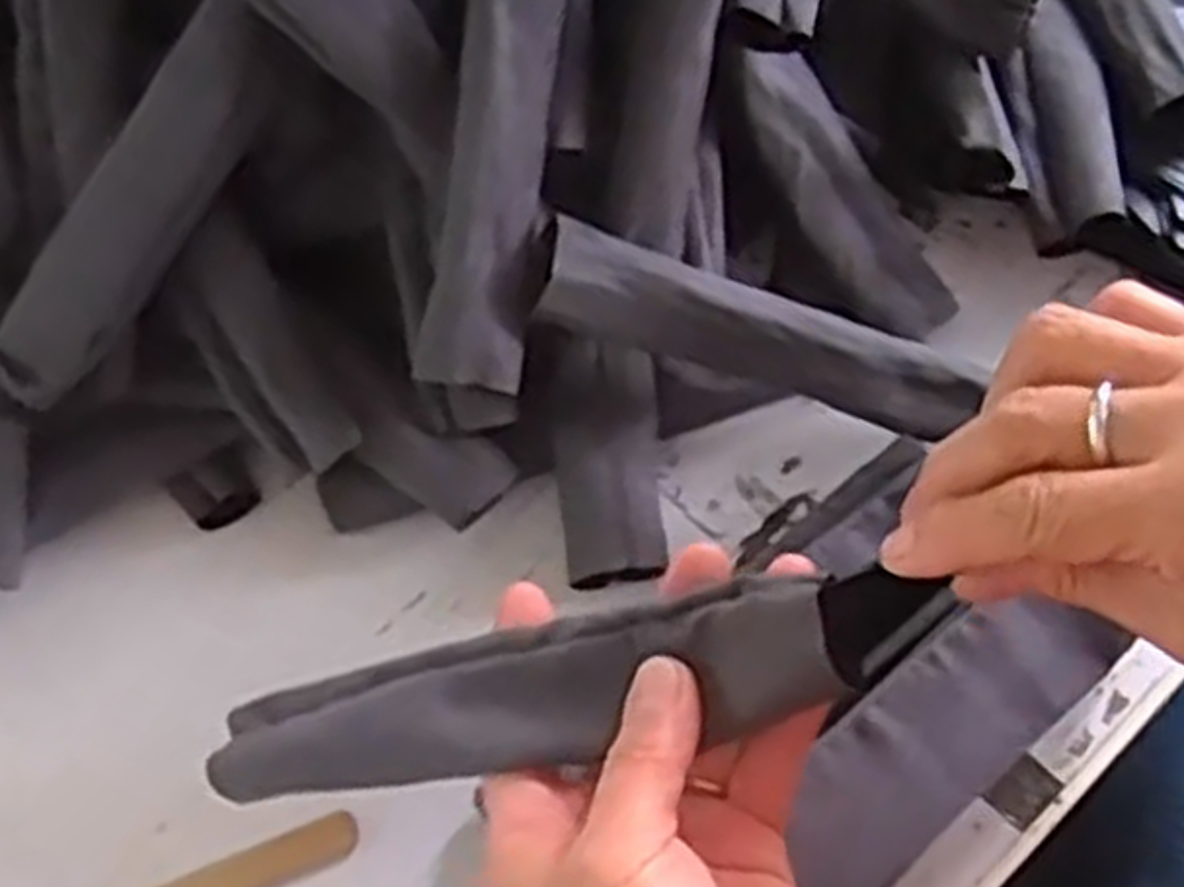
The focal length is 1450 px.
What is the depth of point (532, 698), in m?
0.38
